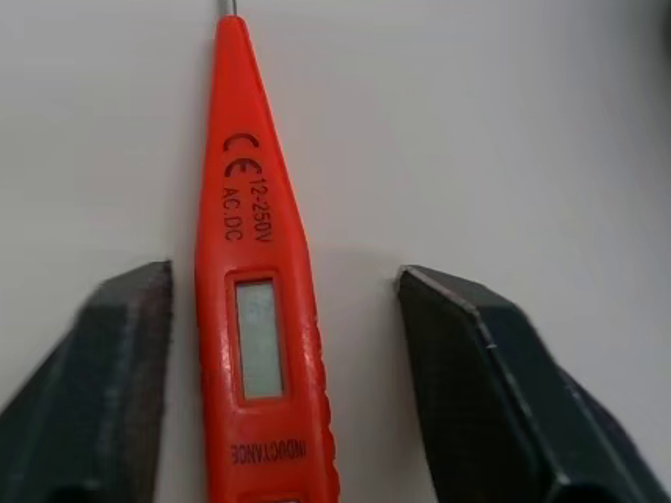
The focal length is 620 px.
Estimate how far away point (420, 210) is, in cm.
10.2
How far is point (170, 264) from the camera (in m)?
0.10
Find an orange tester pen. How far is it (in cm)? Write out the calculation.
Position in the image: (261, 343)
Opposite edges: (196, 303), (313, 295)
Span in the image = sqrt((313 - 196)^2 + (303 - 295)^2) = 117 px
True span ≈ 1.8 cm
Distance from the camera = focal length * true span / span in the image = 620 * 1.8 / 117 = 9.5 cm
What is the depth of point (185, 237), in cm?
10.2
